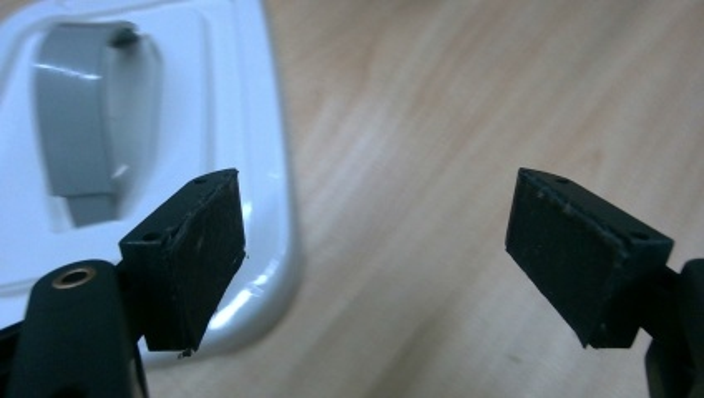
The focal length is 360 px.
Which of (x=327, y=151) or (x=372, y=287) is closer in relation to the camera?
(x=372, y=287)

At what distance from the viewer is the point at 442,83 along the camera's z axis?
19.3cm

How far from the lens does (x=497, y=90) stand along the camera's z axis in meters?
0.188

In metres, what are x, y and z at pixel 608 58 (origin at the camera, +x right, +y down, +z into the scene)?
(0.139, -0.077, 0.194)

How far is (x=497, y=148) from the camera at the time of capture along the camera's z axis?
6.71 inches

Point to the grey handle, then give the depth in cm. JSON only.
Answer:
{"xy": [75, 125], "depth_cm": 13.9}

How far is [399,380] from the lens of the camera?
0.127 meters

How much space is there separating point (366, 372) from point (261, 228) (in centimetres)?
6.8

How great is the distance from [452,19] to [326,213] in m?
0.148

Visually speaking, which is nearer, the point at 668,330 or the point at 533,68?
the point at 668,330

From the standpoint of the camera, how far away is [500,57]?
0.200 m

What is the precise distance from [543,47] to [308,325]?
0.194m

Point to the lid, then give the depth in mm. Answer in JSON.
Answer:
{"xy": [249, 125], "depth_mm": 176}

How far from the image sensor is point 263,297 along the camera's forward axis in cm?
13.2

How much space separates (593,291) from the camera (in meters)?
0.072

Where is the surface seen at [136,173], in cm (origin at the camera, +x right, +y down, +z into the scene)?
(-9.9, -1.2, 16.5)

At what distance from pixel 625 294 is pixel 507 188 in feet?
0.318

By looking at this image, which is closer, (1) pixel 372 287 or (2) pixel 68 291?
(2) pixel 68 291

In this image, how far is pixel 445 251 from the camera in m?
0.148
